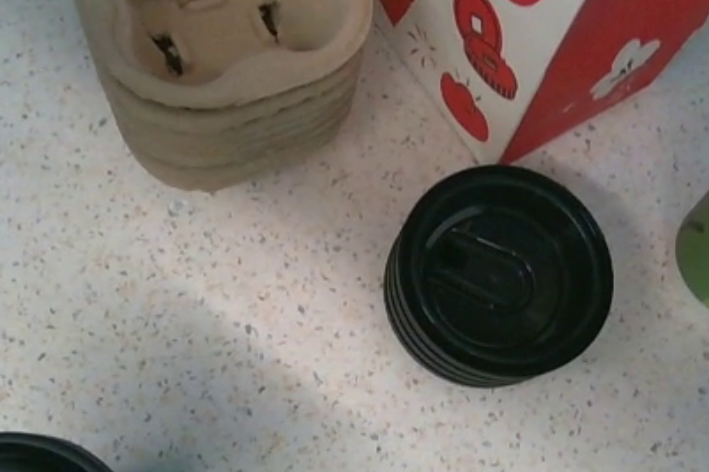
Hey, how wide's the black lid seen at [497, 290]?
9.4 cm.
